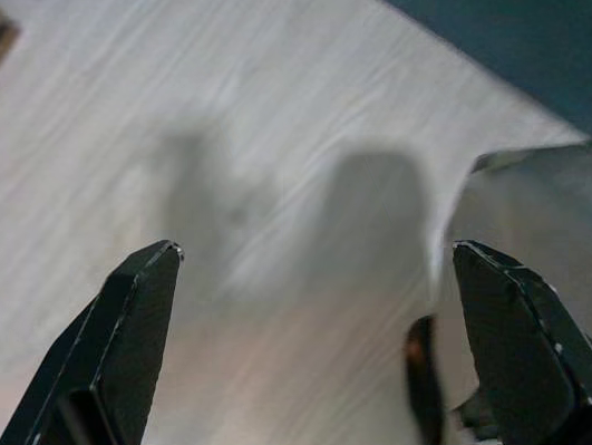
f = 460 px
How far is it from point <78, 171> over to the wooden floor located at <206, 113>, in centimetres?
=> 14.9
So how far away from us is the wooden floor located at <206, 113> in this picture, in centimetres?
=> 47.8
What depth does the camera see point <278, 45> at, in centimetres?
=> 48.3
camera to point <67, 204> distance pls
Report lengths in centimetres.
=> 46.8
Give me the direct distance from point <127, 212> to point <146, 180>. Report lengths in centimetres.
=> 3.9
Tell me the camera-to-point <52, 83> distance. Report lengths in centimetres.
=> 48.1
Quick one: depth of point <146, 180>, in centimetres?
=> 47.2
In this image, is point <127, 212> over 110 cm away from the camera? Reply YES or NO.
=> NO
